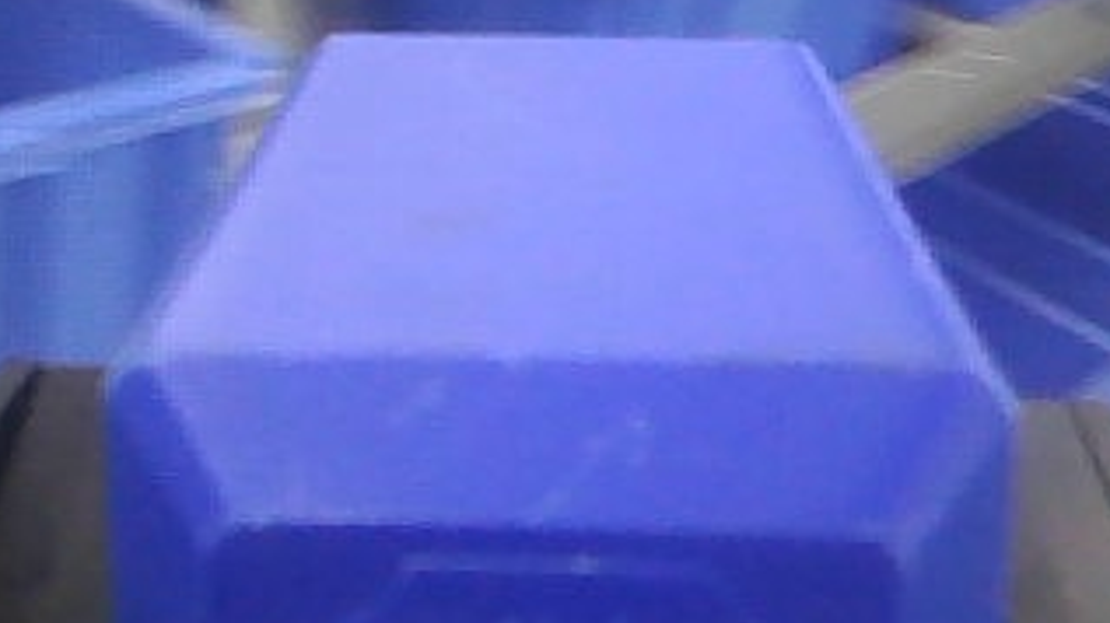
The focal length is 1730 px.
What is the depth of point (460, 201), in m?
0.105
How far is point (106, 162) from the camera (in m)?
0.638
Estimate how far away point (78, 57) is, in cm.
76.0
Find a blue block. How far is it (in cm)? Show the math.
Location: (562, 414)
Endpoints: (113, 542), (1003, 542)
Apparent span = 1003 - 113 = 890 px
Physical span ≈ 4.3 cm
Distance = focal length · physical span / apparent span = 1730 · 4.3 / 890 = 8.4 cm
